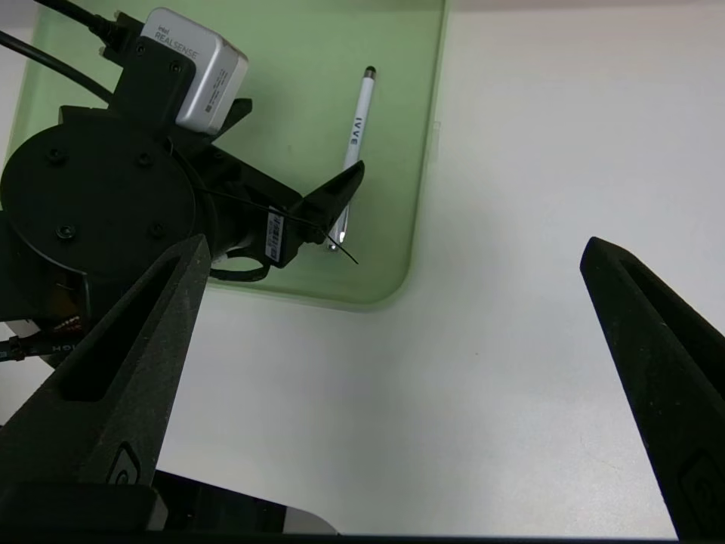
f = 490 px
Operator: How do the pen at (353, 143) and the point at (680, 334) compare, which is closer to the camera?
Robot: The point at (680, 334)
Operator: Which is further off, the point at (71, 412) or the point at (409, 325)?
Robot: The point at (409, 325)
